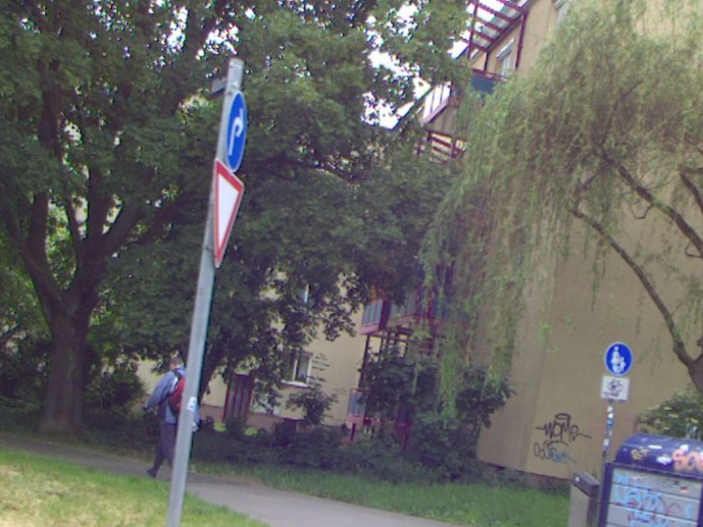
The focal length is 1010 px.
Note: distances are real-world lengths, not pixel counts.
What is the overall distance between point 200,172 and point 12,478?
23.4ft

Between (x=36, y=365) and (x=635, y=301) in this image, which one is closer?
(x=635, y=301)

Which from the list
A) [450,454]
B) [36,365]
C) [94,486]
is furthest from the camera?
[36,365]

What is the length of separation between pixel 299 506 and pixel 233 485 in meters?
2.11

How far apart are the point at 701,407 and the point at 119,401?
18.7 meters

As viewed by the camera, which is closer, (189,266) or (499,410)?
(189,266)

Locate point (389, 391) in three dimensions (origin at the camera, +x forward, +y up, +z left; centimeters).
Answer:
(2261, -278, -86)

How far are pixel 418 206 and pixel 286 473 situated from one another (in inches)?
224

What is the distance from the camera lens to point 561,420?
22.0 meters

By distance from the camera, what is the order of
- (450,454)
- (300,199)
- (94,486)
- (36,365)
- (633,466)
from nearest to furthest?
(633,466) < (94,486) < (300,199) < (450,454) < (36,365)

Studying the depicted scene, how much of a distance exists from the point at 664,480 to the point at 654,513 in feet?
1.30

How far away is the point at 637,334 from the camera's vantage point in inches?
888

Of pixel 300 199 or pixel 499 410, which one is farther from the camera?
pixel 499 410

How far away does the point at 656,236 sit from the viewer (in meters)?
22.9

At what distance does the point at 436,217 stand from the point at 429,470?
6.66 metres

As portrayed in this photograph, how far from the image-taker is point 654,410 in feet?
73.7

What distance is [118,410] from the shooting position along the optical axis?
31.5 m

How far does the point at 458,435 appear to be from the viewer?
22.1 m

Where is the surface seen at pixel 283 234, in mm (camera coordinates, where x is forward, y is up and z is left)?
(17095, 433, 1118)

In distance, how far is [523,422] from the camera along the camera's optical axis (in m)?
22.5

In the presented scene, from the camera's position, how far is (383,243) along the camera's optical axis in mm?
17257

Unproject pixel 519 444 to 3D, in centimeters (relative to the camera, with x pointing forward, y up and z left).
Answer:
(2238, -393, -383)

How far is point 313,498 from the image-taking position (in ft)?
50.1
